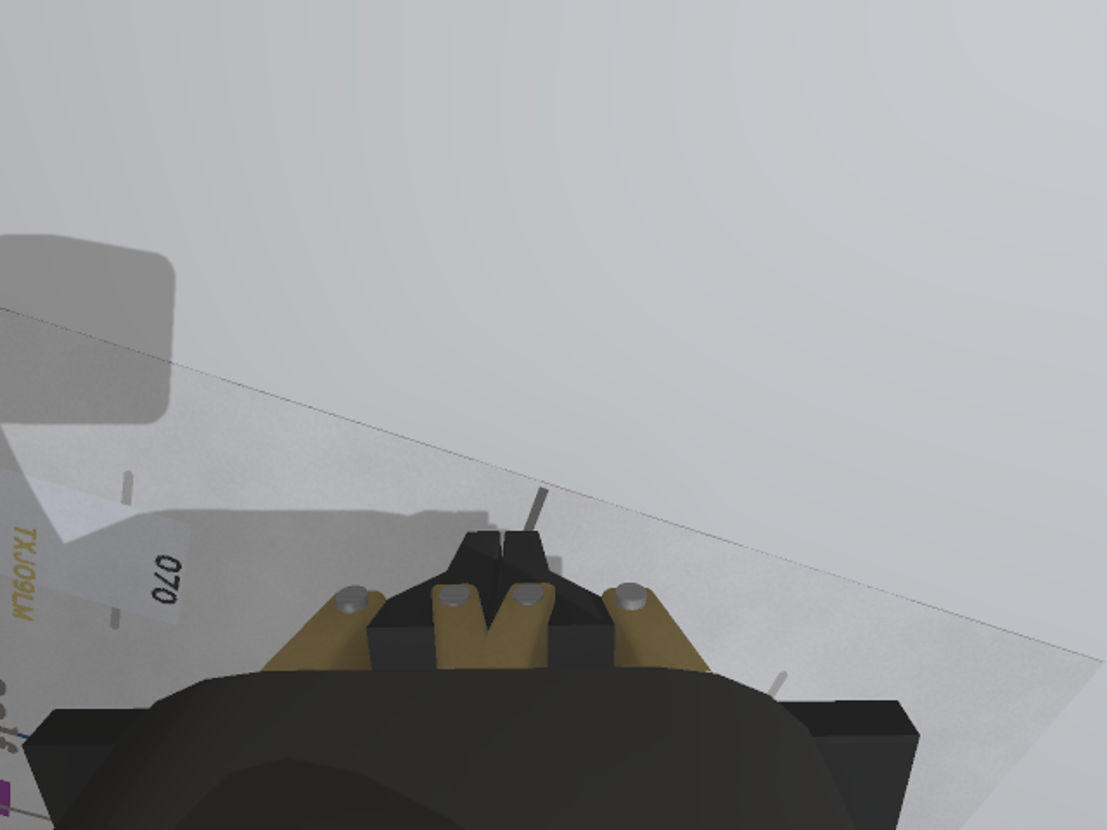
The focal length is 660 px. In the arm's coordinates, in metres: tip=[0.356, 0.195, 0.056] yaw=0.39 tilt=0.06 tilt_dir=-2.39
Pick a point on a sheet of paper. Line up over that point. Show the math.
Sheet of paper: at (301, 504)
Spot straight below the gripper: (513, 517)
Gap right in the picture ≈ -0.045 m
Gap up in the picture ≈ 0.002 m
Picture right, in the arm's axes = (cos(yaw), sin(yaw)) = (cos(0.39), sin(0.39)) = (0.925, 0.380)
Picture up, in the arm's axes = (-sin(yaw), cos(yaw)) = (-0.380, 0.925)
Move = gap right · picture right + gap up · picture up = -0.045 · (0.925, 0.380) + 0.002 · (-0.380, 0.925) = (-0.042, -0.015) m
Target = tip + move = (0.356, 0.195) + (-0.042, -0.015) = (0.314, 0.180) m
Length of the move = √((-0.042)² + (-0.015)²) = 0.045 m
Lined up to begin with (within 0.02 m)? 0.045 ≥ 0.02, so no
